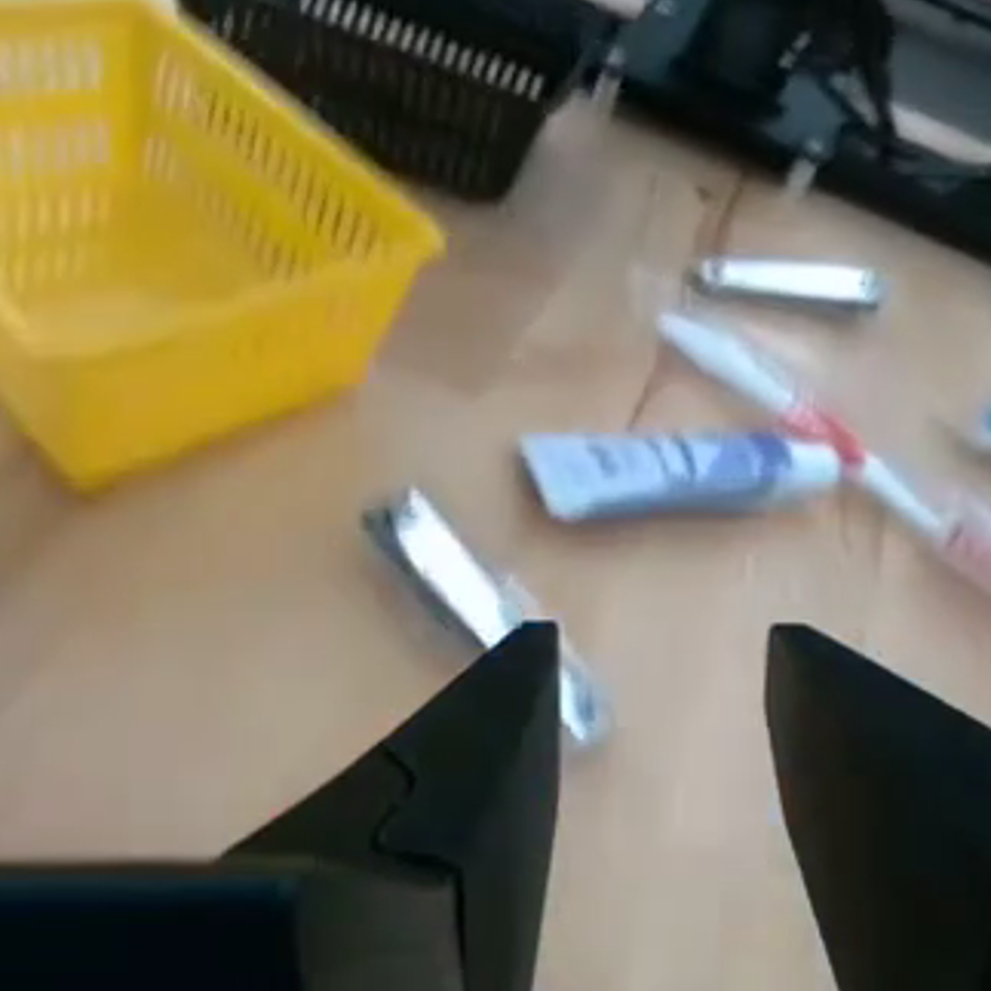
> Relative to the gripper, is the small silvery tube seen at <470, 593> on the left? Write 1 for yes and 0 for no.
1
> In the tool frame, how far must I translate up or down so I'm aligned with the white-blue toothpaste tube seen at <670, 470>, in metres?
down: 0.04
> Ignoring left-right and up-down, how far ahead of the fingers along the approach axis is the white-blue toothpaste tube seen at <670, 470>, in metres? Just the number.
0.18
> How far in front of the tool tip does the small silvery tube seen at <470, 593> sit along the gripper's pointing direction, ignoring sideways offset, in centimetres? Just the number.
13
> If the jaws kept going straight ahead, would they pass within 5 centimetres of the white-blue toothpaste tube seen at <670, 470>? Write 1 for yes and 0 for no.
1
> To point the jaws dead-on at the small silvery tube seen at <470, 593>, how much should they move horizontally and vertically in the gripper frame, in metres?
left: 0.04 / down: 0.05
